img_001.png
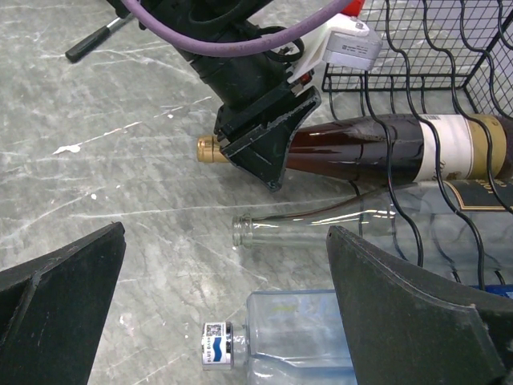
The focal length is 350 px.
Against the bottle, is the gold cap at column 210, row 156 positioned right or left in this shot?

Left.

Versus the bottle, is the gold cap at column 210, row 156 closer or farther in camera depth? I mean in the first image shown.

Farther.

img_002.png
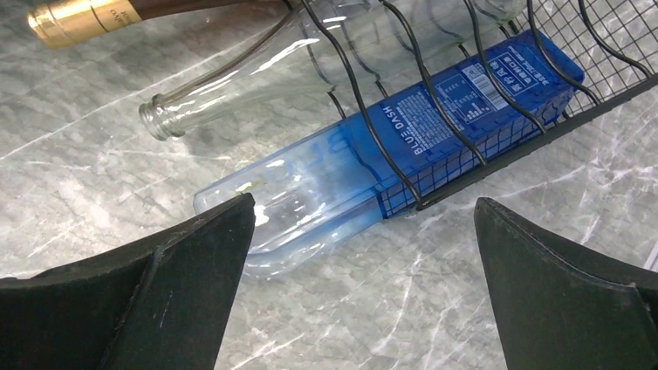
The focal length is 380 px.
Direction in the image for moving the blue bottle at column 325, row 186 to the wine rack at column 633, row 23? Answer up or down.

Up.

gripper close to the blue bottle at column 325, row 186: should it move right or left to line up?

Left.

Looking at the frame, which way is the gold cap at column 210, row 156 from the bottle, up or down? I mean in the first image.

Up.

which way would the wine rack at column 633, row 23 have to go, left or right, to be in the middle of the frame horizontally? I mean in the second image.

Left.

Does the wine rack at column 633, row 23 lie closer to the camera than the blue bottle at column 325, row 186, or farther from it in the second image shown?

Farther.

